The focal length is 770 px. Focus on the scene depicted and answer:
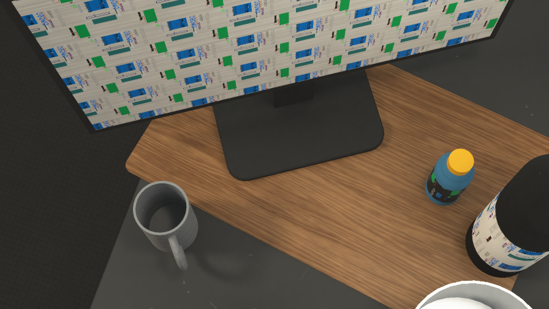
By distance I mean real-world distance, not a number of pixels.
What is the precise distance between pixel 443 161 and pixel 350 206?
147 mm

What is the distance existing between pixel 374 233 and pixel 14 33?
152.4cm

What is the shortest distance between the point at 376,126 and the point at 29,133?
130.6 centimetres

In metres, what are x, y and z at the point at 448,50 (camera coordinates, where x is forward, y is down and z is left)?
(1.104, -0.148, -0.248)

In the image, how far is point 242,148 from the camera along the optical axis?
3.440 ft

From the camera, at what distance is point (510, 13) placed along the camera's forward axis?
3.679ft

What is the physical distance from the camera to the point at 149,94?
90.7 cm

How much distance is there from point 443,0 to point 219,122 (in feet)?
1.16

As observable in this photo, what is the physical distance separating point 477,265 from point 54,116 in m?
1.42

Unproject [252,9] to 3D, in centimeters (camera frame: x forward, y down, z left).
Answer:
(78.3, -14.7, 2.2)

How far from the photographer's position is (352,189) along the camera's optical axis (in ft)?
3.40

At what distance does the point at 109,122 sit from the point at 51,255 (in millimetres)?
1129

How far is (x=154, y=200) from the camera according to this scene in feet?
3.25

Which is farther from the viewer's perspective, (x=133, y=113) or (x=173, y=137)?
(x=173, y=137)

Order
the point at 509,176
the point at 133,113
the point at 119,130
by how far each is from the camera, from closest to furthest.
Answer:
the point at 133,113 < the point at 509,176 < the point at 119,130

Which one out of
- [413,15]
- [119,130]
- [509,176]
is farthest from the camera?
[119,130]

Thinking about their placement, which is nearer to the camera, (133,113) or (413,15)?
(413,15)

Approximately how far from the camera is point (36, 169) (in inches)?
80.87

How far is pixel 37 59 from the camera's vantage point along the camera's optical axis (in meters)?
2.16

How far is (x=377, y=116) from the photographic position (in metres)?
1.06

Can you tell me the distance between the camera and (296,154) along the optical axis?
3.427ft

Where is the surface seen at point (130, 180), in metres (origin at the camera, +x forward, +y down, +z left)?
(2.039, 0.069, 0.379)
